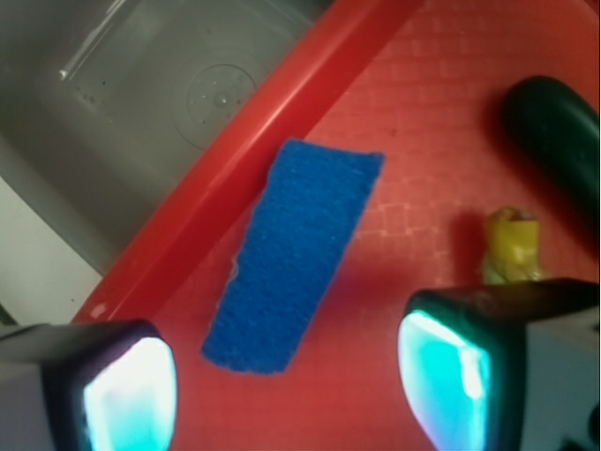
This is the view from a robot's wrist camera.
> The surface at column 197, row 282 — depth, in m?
0.115 meters.
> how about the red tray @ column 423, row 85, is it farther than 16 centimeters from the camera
No.
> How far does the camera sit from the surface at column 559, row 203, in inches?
4.1 inches.
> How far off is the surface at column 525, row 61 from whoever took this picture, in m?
0.106 meters.
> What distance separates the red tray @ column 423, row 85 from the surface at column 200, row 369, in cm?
13.3 centimeters.
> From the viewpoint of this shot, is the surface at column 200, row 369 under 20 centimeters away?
Yes.
